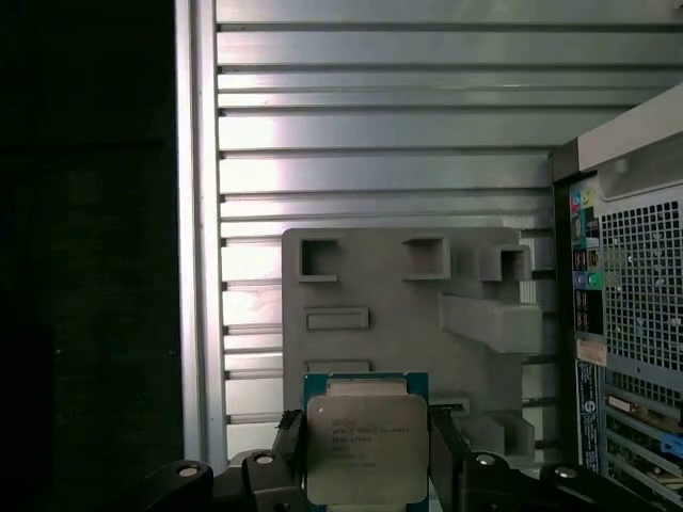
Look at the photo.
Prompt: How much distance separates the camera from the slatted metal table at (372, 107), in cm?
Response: 39.3

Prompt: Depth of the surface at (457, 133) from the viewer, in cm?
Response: 39.5

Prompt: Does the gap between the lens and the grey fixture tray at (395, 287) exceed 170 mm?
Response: yes

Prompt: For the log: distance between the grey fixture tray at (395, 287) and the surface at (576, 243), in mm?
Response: 165

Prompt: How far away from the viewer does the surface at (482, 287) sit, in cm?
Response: 38.7

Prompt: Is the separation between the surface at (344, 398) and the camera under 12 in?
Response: yes

